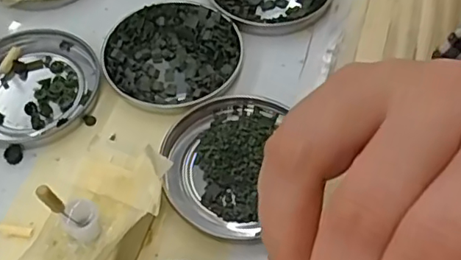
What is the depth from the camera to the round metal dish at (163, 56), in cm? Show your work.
Opposite edges: (101, 56), (243, 56)
Physical size parallel to the image plane ≈ 8.1 cm
Size in pixels = 243 − 101 = 142 px
Focal length ≈ 550 px
Distance = focal length × physical size ÷ size in pixels = 550 × 8.1 ÷ 142 = 31.4 cm
